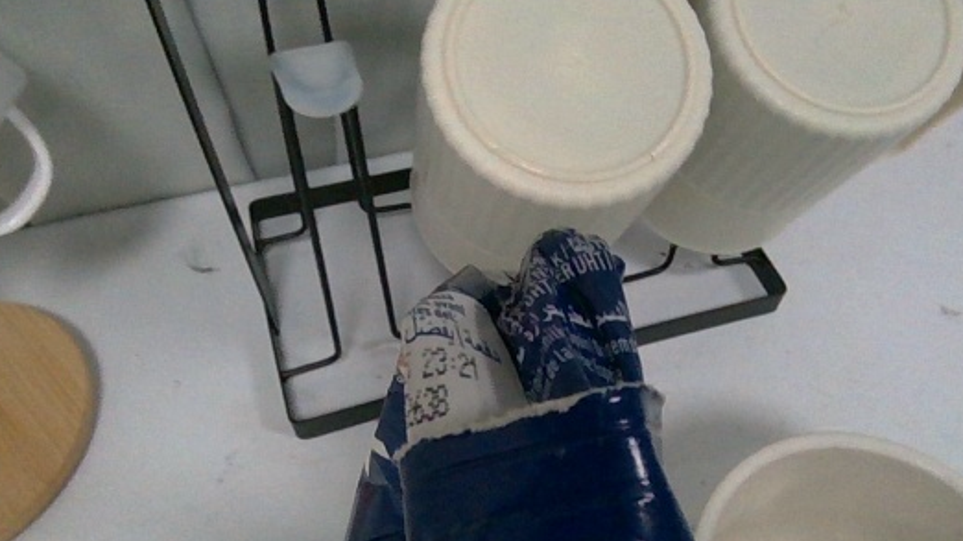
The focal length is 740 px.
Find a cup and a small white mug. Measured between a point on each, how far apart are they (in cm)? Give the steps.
Cup: pixel (845, 37), depth ≈ 19.6 cm
Small white mug: pixel (567, 74), depth ≈ 18.3 cm
Offset in the image plane ≈ 7.8 cm
Depth offset = 19.6 − 18.3 = 1.3 cm
Total distance = √(offset in the image plane² + depth offset²) = √(7.8² + 1.3²) = 7.9 cm
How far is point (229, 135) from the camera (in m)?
0.339
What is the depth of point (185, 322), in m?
0.330
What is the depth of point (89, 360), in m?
0.318
